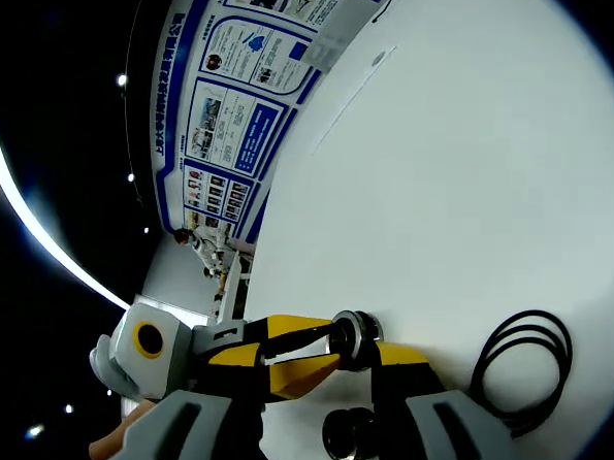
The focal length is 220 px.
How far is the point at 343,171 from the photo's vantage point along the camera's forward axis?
10.58 inches

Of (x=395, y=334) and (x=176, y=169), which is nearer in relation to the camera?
(x=395, y=334)

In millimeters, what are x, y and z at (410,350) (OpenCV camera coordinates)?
(49, 57, 85)

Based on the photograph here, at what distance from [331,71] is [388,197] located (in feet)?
2.68

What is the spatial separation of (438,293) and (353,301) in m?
0.08

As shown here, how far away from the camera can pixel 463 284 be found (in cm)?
8.3

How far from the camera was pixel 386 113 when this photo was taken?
209 mm

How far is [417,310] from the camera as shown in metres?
0.10

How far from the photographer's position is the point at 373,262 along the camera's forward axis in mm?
157

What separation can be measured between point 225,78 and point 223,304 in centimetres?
223.8

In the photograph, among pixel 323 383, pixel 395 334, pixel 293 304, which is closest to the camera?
pixel 395 334

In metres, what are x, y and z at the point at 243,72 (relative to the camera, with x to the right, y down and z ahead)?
(-0.626, -1.509, 1.624)

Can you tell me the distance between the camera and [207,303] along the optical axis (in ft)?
11.34

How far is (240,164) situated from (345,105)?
2473 millimetres

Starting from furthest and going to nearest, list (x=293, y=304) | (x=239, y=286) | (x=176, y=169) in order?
(x=176, y=169), (x=239, y=286), (x=293, y=304)

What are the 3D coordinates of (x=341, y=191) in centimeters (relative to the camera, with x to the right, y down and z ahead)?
(4.0, -4.6, 25.6)

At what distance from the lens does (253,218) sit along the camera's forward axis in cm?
342.3

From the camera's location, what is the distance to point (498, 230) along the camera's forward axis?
7.2 centimetres

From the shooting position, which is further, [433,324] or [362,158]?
[362,158]

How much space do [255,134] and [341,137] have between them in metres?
2.22

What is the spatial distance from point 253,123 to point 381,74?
2.18 m

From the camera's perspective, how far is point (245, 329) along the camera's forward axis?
152 mm

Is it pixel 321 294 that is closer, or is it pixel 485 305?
pixel 485 305
